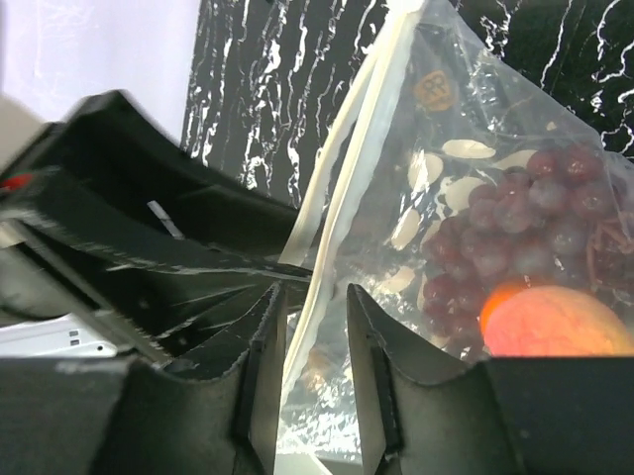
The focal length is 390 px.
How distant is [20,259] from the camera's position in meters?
0.134

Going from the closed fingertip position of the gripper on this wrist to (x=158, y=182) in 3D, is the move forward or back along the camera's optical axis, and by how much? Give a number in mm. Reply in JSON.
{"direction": "forward", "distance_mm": 30}

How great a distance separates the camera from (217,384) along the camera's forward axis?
0.185 feet

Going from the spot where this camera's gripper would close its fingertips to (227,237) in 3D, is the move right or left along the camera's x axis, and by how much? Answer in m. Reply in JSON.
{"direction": "left", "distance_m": 0.047}

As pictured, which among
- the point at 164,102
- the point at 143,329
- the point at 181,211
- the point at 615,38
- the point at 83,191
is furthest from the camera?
the point at 164,102

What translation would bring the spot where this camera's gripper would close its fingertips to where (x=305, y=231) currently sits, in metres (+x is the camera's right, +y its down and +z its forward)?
(-0.006, -0.025, 0.044)

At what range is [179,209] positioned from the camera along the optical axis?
0.189 meters

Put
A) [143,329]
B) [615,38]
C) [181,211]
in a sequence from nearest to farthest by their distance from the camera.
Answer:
[143,329], [181,211], [615,38]

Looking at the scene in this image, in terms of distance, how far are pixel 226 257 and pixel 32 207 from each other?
0.218ft

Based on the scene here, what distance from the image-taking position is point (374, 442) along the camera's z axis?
7.9cm

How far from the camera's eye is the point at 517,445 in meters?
0.030

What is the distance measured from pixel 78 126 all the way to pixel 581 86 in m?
0.311

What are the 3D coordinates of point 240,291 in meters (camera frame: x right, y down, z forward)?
(-0.035, 0.021, 0.167)

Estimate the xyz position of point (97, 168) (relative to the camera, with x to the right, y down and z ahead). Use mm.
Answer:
(-95, -31, 164)

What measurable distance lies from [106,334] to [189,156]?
0.290 ft

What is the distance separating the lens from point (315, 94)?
45.8 cm

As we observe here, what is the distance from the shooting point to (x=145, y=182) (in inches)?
7.06

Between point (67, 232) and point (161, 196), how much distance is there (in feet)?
0.209

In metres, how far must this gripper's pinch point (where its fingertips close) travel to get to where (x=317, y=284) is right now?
0.021

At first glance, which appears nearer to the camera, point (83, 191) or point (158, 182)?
point (83, 191)

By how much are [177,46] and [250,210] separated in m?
0.638

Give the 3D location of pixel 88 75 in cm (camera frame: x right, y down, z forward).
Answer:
(-37.4, -26.8, 61.8)

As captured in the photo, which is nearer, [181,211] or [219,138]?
[181,211]

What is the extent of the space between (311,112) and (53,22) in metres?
0.430

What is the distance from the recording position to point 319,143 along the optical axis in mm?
456

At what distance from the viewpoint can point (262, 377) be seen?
0.280 ft

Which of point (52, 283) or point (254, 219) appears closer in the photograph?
point (52, 283)
